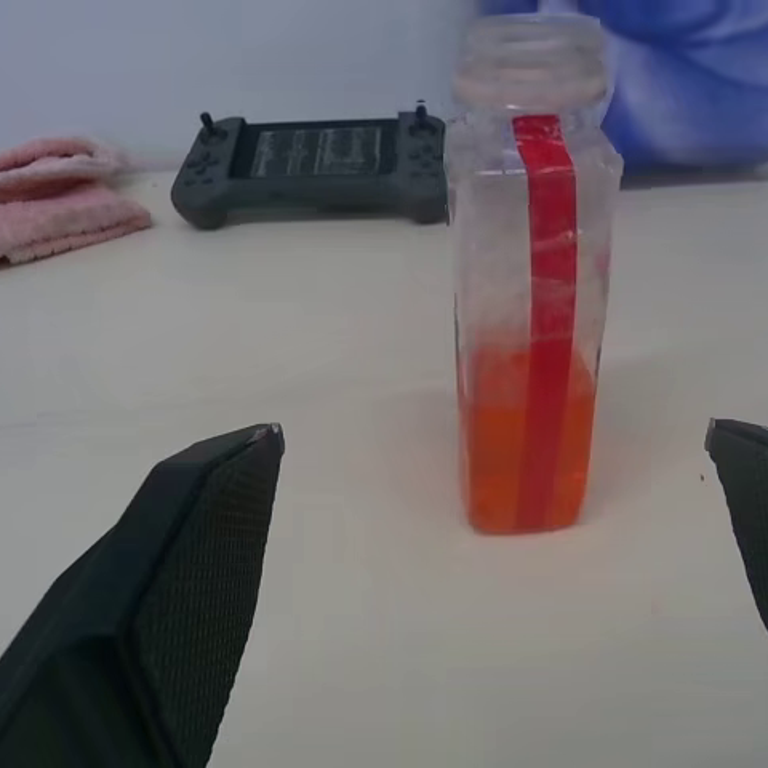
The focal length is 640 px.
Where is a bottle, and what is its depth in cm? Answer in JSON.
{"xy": [533, 167], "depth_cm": 15.0}
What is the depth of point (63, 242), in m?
0.445
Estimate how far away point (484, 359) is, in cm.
18.2
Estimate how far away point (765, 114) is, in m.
0.473
